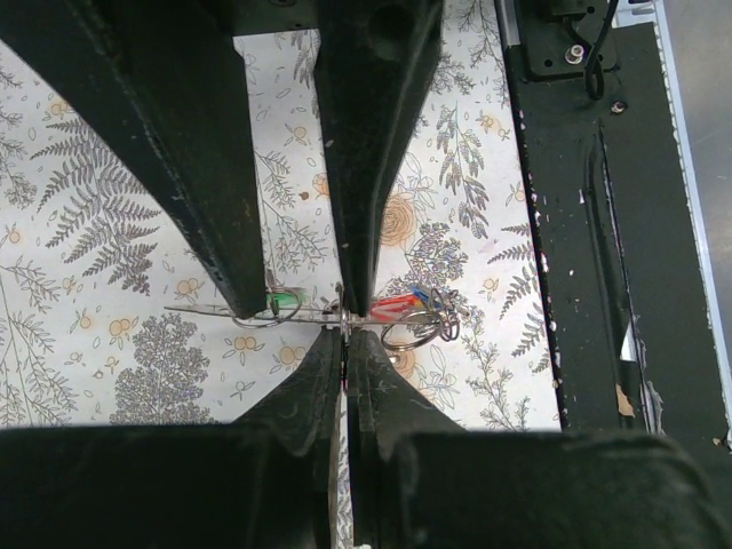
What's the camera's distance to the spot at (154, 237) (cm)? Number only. 37.7
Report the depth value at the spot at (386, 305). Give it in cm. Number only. 37.4
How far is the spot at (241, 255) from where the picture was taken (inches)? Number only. 5.0
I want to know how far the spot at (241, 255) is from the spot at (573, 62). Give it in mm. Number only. 360
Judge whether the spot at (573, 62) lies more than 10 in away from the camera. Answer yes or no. Yes
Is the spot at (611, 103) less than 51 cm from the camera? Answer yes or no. Yes
